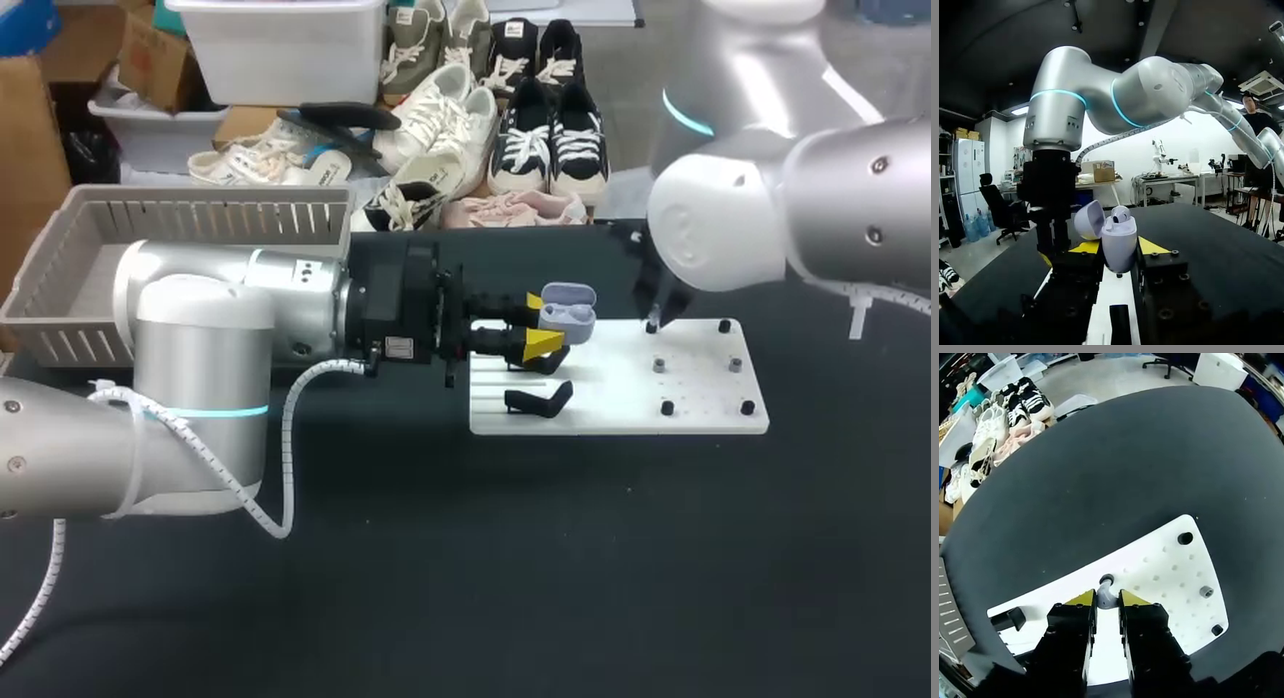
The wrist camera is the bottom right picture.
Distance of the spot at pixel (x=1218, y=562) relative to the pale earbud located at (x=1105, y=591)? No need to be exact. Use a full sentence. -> The spot at pixel (x=1218, y=562) lies at a distance from the pale earbud located at (x=1105, y=591) of about 13 cm.
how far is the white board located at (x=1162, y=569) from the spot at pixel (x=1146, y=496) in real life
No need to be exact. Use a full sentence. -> Measured point to point, the spot at pixel (x=1146, y=496) and the white board located at (x=1162, y=569) are 7 cm apart.
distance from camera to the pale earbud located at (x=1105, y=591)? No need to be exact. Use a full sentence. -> In this image, the depth of the pale earbud located at (x=1105, y=591) is roughly 9 cm.
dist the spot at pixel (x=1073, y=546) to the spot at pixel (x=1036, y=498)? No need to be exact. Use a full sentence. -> The distance separating the spot at pixel (x=1073, y=546) and the spot at pixel (x=1036, y=498) is roughly 7 cm.
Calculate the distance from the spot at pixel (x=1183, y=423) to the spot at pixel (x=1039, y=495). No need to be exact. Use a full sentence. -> The straight-line distance between the spot at pixel (x=1183, y=423) and the spot at pixel (x=1039, y=495) is 21 cm.
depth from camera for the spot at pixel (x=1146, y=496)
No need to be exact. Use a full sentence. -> In this image, the depth of the spot at pixel (x=1146, y=496) is roughly 15 cm.
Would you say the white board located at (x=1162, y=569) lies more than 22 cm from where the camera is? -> No.
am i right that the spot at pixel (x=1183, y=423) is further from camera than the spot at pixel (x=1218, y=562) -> Yes.
